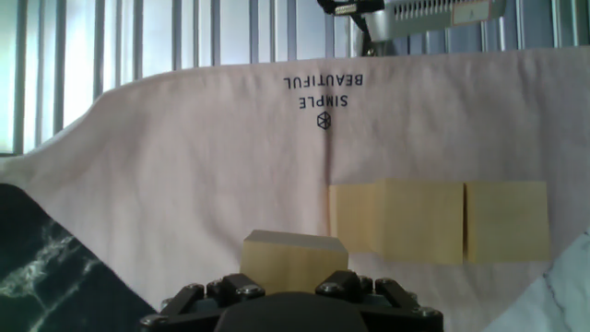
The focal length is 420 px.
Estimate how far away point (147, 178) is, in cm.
42.5
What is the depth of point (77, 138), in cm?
40.9
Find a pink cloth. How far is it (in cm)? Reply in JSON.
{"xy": [197, 160], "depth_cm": 42.7}
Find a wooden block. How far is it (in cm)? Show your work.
Location: (507, 204)
Endpoints: (467, 222), (548, 221)
Size in the image = √((548 − 467)² + (222 − 221)²) = 81 px
Real size ≈ 6.0 cm
Distance = focal length × real size / size in the image = 420 × 6.0 / 81 = 31.1 cm
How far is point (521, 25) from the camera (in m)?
0.445
